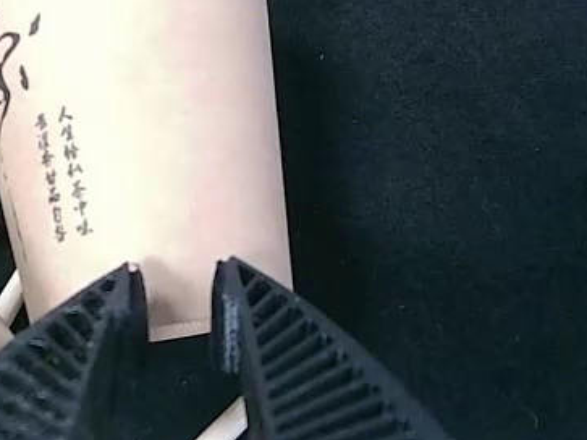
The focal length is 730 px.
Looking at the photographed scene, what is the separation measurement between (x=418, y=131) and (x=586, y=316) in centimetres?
6.0

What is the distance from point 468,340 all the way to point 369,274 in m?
0.027

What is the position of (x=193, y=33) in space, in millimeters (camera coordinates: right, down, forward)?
(-17, -33, 127)

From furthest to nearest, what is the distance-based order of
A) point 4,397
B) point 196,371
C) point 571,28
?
point 571,28 → point 196,371 → point 4,397

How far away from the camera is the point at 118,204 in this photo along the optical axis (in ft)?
0.398

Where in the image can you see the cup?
[122,75]

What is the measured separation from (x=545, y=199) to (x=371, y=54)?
5.9 cm

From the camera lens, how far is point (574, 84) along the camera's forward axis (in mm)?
210

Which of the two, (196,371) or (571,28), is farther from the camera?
(571,28)

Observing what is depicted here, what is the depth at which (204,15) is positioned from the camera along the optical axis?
12.8 cm

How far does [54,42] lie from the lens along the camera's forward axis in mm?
121

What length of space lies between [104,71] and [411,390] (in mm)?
104

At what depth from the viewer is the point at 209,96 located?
0.420 ft

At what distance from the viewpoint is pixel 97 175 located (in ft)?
0.397

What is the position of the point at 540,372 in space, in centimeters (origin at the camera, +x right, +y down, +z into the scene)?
(5.7, 3.5, 18.2)

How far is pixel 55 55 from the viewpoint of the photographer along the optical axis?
12.1 cm

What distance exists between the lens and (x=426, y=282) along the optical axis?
0.608ft

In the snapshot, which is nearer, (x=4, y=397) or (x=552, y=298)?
(x=4, y=397)
